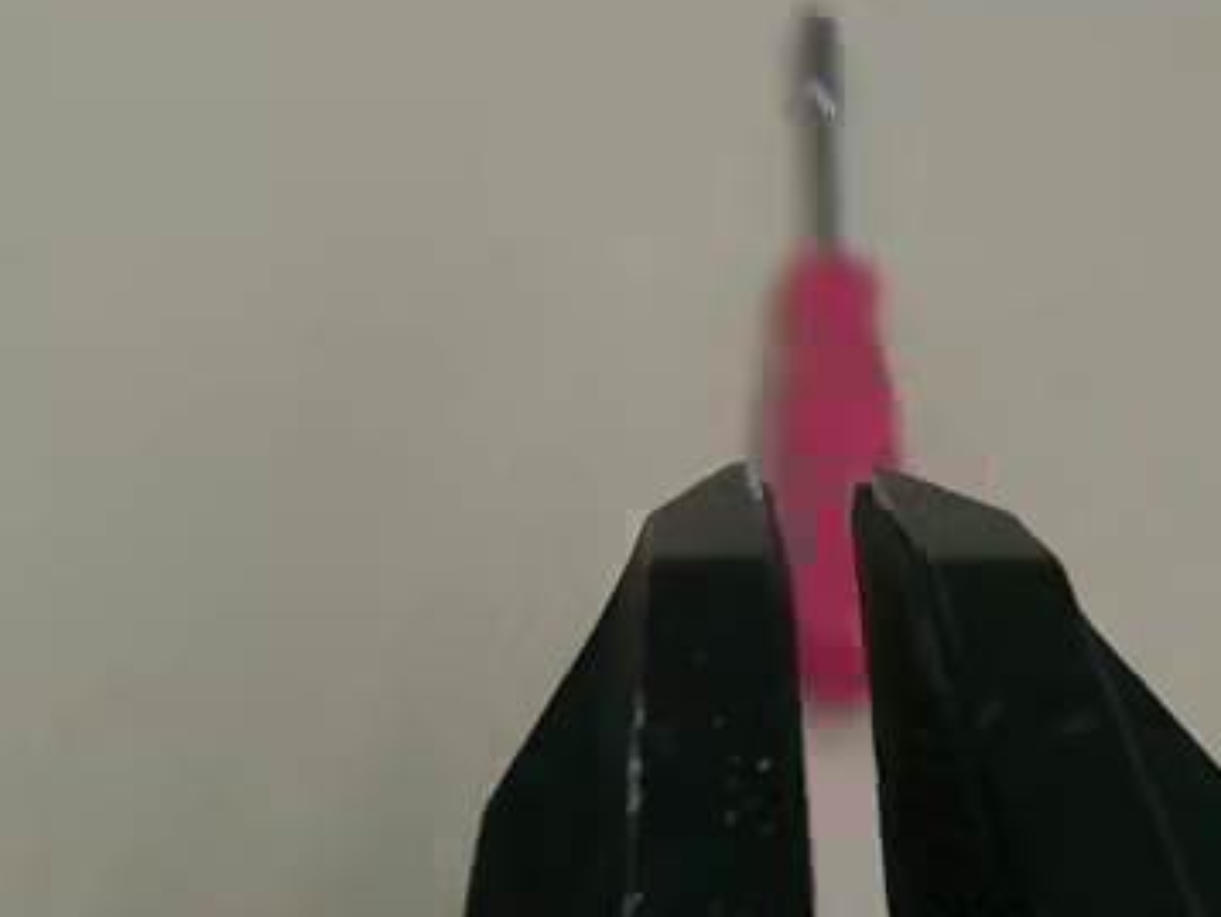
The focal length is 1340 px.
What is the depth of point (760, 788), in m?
0.06
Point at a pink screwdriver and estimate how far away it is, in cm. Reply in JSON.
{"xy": [832, 402], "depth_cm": 21.9}
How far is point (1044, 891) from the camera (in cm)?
5.9
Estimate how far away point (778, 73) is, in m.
0.29
